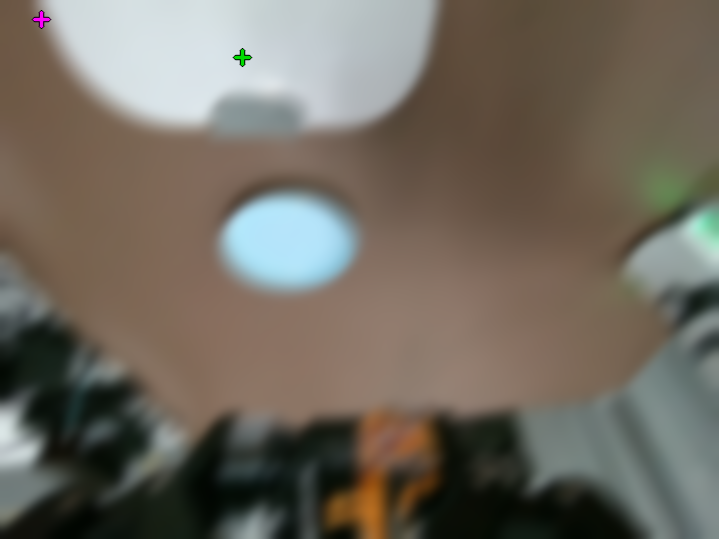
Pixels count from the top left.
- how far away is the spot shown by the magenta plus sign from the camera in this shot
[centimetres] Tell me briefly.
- 39.2 cm from the camera.
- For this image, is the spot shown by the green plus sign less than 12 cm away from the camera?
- No
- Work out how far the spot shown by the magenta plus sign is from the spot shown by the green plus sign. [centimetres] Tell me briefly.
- 25.3 cm
